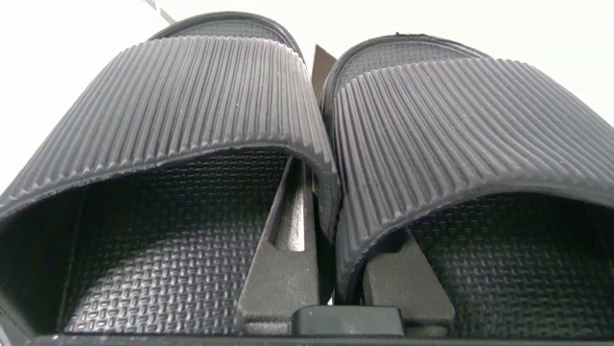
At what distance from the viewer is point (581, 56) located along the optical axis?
1.060 feet

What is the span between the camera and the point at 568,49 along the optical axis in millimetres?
327

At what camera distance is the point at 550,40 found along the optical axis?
0.33 metres

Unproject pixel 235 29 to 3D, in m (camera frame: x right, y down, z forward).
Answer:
(-0.033, -0.069, 0.149)

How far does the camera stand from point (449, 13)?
368 mm

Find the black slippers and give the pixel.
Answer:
(221, 106)

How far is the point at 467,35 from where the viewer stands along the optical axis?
1.174 feet

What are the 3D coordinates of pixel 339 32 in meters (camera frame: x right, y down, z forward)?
(0.038, -0.154, 0.342)

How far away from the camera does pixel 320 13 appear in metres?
0.35

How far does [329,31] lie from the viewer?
0.34 metres

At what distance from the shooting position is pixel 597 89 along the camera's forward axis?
0.33 meters
